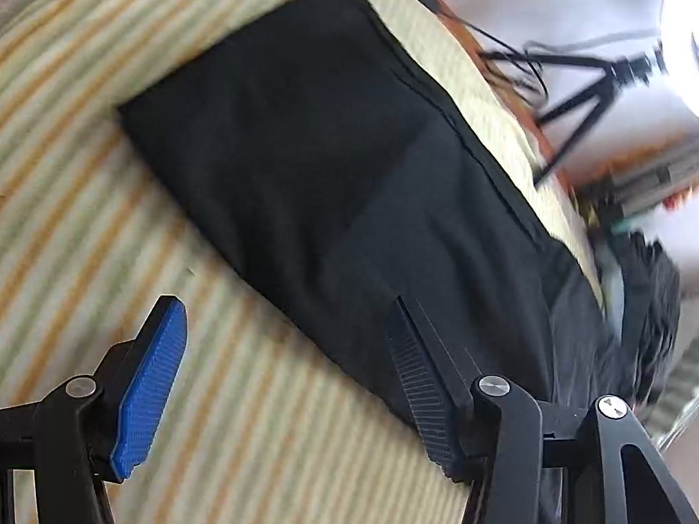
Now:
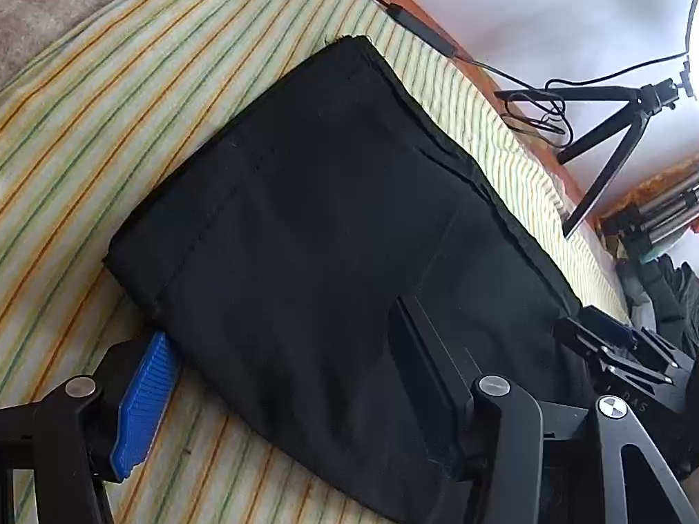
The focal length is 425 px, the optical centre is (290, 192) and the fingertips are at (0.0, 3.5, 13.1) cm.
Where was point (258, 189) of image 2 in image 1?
[254, 81]
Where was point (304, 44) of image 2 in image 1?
out of view
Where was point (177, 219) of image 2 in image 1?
[182, 95]
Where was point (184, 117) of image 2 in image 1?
[205, 18]
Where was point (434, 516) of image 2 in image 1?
[398, 394]
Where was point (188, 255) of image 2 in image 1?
[189, 120]
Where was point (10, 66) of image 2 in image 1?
out of view
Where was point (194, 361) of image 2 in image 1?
[187, 209]
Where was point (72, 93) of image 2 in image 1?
out of view
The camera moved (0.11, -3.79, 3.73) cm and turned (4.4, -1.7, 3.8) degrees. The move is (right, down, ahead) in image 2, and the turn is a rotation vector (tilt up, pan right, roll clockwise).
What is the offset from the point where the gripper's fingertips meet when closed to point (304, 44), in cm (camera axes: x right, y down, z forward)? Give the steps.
Match in image 1: out of view, so can't triangulate
Depth: about 22.5 cm
Right of the camera: about 0.7 cm
Down from the camera: about -8.2 cm
From the fingertips = (right, down, depth) - fingertips = (0.7, -8.2, 22.5) - (0.0, 3.5, 13.1) = (0.7, -11.7, 9.4) cm
Between the fingers? no
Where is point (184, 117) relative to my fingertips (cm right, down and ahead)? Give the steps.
Match in image 1: (205, 18)
Lens distortion: too large to triangulate
Depth: about 16.1 cm
Right of the camera: about -4.2 cm
Down from the camera: about -3.0 cm
From the fingertips = (right, down, depth) - fingertips = (-4.2, -3.0, 16.1) - (0.0, 3.5, 13.1) = (-4.2, -6.5, 3.0) cm
Between the fingers? no
